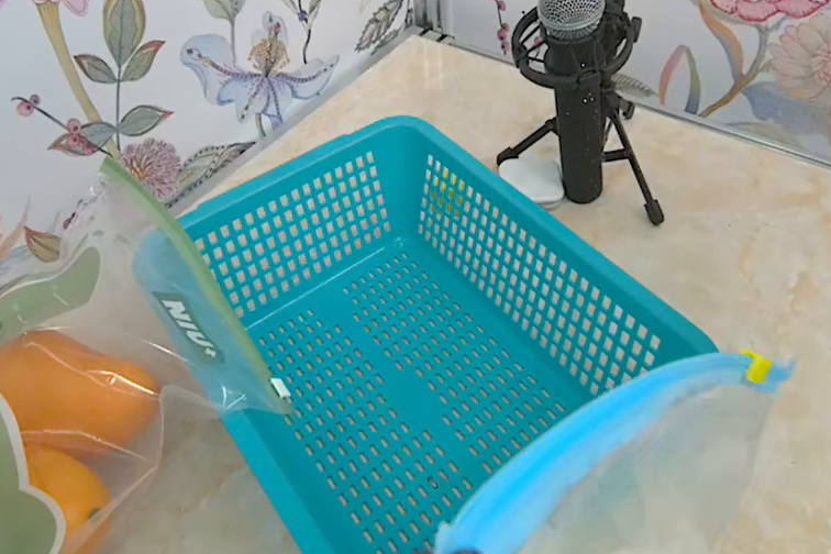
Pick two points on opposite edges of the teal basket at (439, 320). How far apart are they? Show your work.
Physical size ≈ 26.3 cm
Edge pixels: (248, 461), (536, 207)
Size in the image = √((536 − 248)² + (461 − 207)²) = 384 px
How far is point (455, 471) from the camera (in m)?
0.51
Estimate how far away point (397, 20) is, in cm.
101.0
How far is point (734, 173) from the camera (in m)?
0.74
